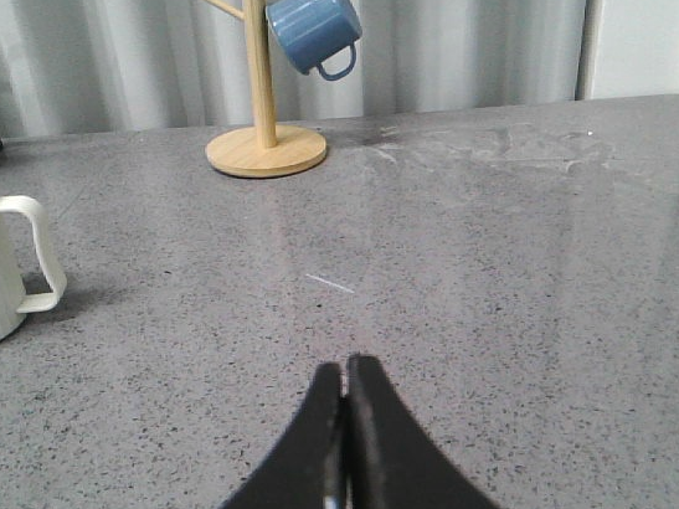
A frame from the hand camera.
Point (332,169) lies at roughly 23.7 inches from the camera.
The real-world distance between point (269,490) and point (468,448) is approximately 8.8 inches.
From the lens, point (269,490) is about 2.9 inches away.
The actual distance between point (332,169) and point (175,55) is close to 11.4 inches.
